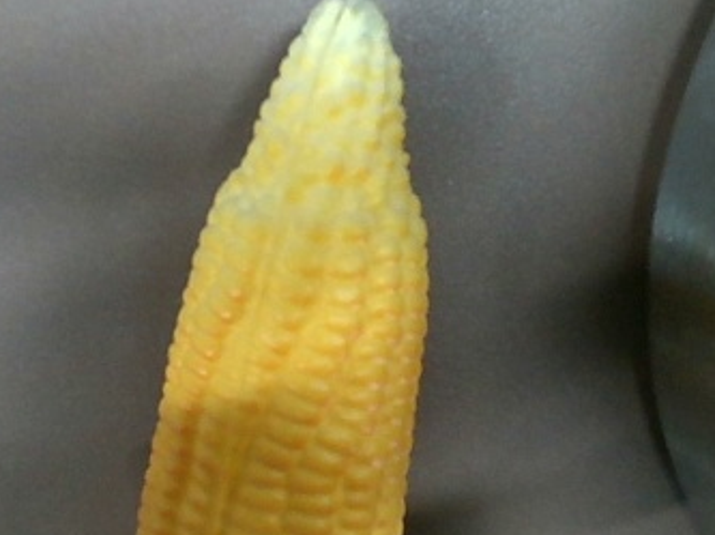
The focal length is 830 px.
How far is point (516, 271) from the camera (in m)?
0.17
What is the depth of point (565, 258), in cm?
16.4
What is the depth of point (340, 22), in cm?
12.7
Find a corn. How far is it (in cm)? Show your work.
Position in the image: (271, 499)
Edges: (165, 397), (410, 436)
Apparent size = √((410 - 165)² + (436 - 397)²) = 248 px
True size ≈ 4.1 cm
Depth = focal length × true size / apparent size = 830 × 4.1 / 248 = 13.7 cm
